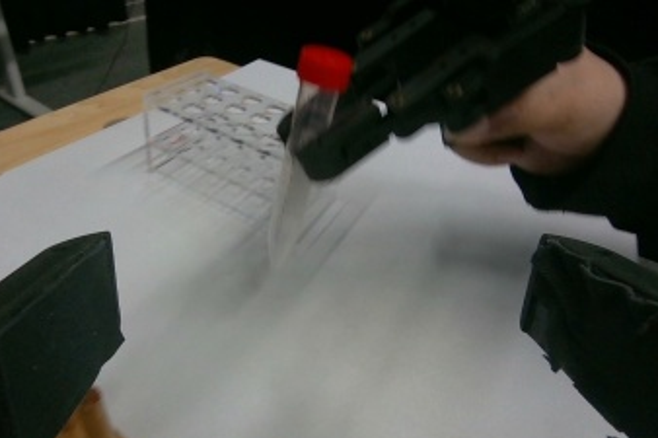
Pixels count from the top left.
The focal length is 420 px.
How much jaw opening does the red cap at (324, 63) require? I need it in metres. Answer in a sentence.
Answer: In reality, the red cap at (324, 63) is 0.021 m wide.
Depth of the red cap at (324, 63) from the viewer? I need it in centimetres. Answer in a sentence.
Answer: The red cap at (324, 63) has a depth from the camera of 16.1 cm.
